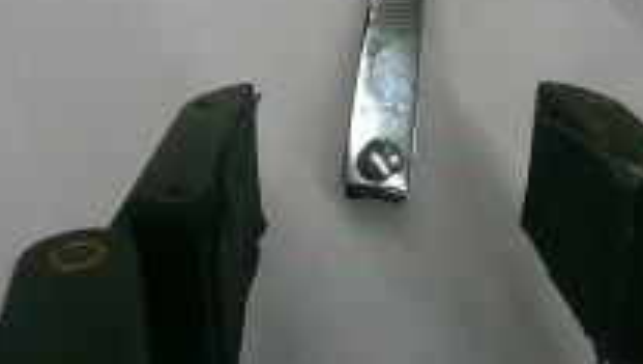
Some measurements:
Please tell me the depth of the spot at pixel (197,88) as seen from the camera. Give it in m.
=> 0.13
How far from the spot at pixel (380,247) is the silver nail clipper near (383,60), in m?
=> 0.03
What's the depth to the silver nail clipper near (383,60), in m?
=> 0.12
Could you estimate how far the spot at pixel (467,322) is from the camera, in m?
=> 0.12
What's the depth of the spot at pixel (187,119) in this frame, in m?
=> 0.09
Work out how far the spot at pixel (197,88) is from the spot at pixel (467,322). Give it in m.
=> 0.07
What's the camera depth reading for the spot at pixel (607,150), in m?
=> 0.08
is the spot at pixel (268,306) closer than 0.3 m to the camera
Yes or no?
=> yes
